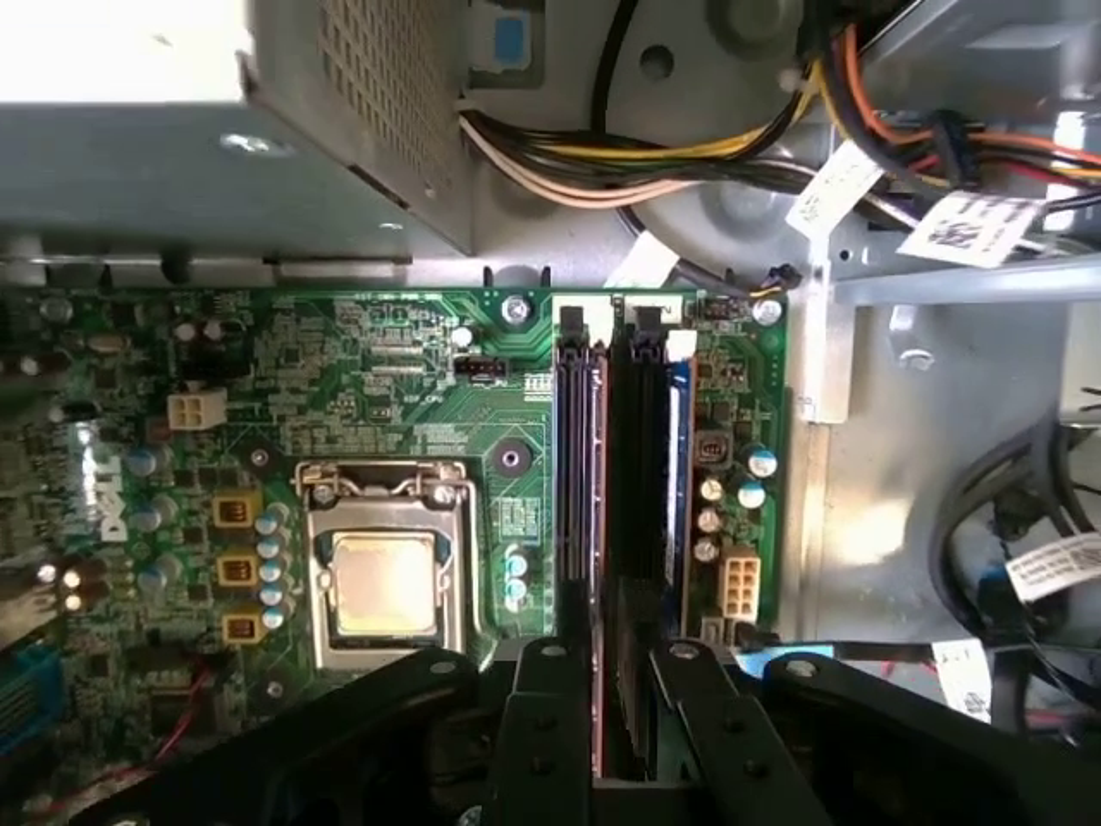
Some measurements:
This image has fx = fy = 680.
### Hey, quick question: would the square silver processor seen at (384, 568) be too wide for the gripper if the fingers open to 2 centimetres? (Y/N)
Y

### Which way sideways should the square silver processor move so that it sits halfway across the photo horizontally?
right

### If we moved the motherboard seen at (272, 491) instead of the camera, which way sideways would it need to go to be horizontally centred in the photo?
right

